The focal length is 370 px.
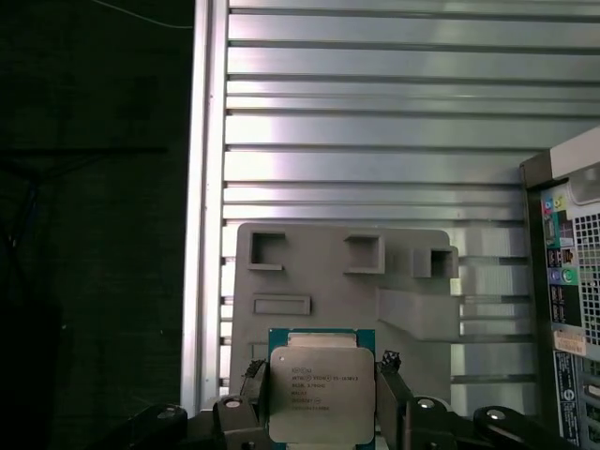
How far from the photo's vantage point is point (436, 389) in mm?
365

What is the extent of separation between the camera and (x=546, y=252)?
37.0cm

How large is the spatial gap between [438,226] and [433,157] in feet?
0.243

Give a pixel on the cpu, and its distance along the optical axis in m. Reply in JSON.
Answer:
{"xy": [321, 402], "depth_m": 0.149}

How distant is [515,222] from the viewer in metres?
0.394

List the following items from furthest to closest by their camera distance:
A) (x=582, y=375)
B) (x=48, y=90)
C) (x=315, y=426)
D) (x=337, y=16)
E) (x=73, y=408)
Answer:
(x=48, y=90), (x=73, y=408), (x=337, y=16), (x=582, y=375), (x=315, y=426)

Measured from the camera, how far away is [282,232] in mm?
336

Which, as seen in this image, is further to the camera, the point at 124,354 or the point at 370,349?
the point at 124,354

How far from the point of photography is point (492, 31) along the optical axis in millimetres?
416

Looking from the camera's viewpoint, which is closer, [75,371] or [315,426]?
[315,426]

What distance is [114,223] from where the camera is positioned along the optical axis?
121.1 centimetres

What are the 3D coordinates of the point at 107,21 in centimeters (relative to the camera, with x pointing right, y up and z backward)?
(-67.2, 73.4, -128.9)

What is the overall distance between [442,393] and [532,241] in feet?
0.584

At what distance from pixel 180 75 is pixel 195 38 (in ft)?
3.163

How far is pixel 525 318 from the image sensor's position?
0.381 meters

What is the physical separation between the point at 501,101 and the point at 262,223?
296 mm

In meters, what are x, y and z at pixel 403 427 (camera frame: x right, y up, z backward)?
(0.031, -0.059, -0.110)

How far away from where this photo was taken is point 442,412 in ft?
0.351
